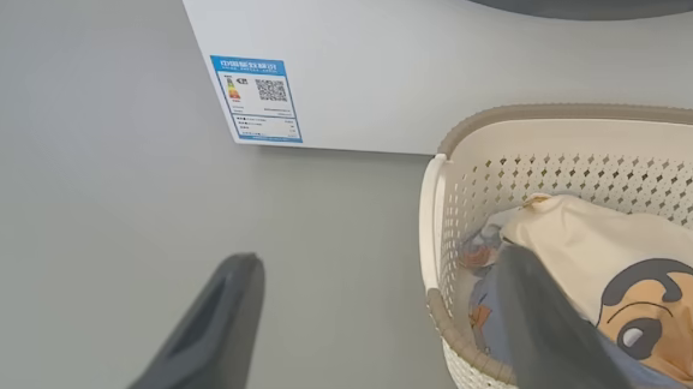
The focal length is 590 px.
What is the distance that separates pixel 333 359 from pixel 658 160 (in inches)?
12.01

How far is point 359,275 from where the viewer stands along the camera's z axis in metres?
0.522

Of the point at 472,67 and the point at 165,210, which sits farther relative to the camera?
the point at 165,210

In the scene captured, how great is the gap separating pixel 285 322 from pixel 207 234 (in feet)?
0.385

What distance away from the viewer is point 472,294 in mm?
473

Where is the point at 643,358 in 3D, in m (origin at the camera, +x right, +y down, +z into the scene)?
(0.208, 0.115, 0.405)

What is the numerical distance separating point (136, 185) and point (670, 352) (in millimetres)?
491

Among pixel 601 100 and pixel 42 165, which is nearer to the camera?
pixel 601 100

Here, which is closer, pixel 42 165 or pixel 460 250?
pixel 460 250

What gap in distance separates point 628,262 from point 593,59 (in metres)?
0.157

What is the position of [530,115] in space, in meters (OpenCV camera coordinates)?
(0.140, -0.060, 0.440)

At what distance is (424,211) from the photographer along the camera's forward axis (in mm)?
375

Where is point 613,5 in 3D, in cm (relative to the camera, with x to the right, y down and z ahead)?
(16.9, -12.0, 35.6)

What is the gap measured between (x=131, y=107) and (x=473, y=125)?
1.324 ft

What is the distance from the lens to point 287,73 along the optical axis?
1.665 ft

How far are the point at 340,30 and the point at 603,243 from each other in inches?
10.07

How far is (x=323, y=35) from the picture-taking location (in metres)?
0.466

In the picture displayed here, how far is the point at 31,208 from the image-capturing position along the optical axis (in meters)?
0.597

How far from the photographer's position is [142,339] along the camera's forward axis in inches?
20.02

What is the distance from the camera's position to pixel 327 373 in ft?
1.565

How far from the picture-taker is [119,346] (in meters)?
0.507
